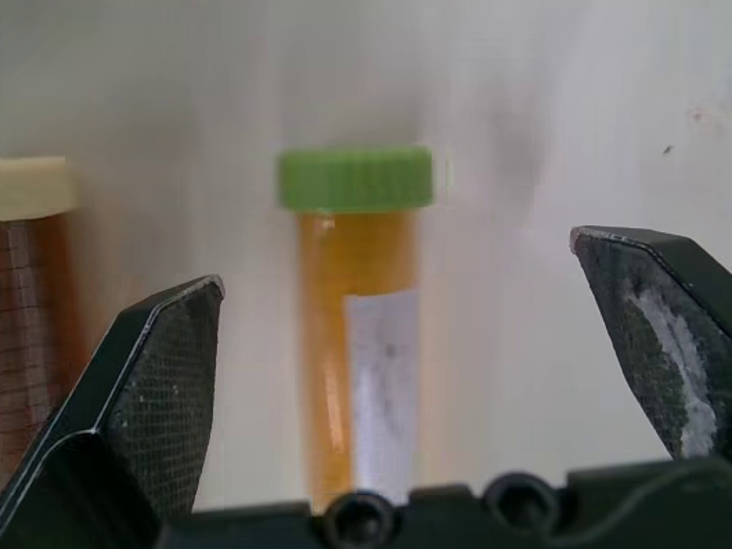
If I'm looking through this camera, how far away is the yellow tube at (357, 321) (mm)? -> 120 mm
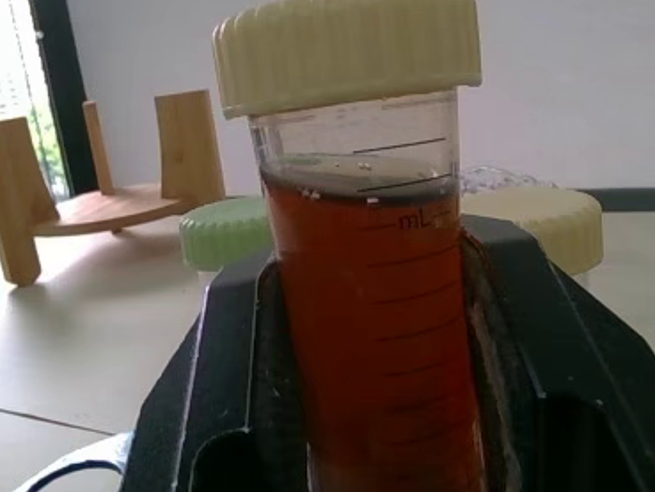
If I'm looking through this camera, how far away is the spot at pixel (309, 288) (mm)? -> 83 mm
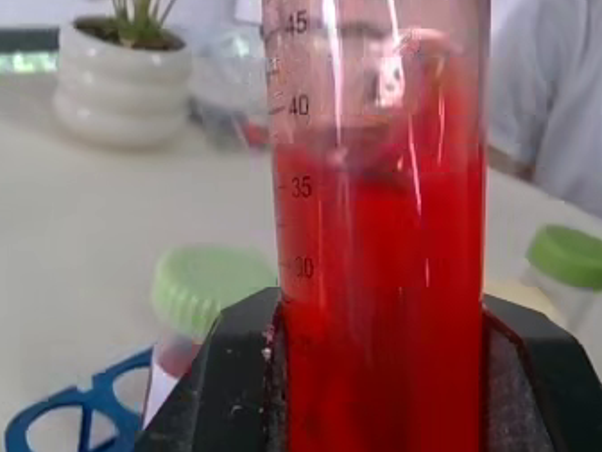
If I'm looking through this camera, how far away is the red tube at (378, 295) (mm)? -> 82 mm
